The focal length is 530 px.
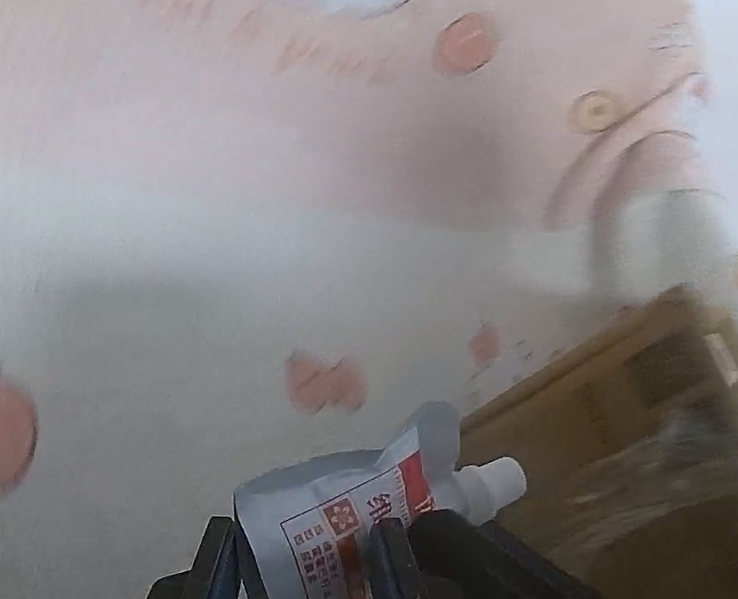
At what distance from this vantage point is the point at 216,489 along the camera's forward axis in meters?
0.230

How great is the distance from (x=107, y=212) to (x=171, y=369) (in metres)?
0.105

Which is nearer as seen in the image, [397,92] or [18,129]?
[18,129]

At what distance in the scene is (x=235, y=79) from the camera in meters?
0.360

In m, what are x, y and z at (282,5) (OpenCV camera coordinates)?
(-0.057, -0.224, 0.352)

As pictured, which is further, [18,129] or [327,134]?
[327,134]

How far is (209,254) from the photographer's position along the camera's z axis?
30.9 cm

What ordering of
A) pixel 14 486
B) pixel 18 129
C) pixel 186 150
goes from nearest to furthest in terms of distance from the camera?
pixel 14 486 → pixel 18 129 → pixel 186 150

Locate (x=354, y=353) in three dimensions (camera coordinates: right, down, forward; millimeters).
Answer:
(-9, 35, 342)

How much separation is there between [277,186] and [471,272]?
0.213 metres

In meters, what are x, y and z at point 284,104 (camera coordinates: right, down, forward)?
(-0.063, -0.157, 0.398)

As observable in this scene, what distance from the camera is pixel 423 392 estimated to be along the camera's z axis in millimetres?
363

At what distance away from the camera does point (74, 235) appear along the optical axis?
25.5 cm

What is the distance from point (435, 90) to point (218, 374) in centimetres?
34.6

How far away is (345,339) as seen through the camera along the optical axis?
1.123 feet

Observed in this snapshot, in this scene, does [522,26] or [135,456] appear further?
[522,26]

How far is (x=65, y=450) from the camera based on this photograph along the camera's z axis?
7.63 inches

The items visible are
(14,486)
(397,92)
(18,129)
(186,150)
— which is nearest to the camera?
(14,486)

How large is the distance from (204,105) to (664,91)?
0.517 m

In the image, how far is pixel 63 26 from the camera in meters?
0.259

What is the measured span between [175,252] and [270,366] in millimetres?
87

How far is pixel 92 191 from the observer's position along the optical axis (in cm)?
27.9

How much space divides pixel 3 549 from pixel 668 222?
60.9 cm
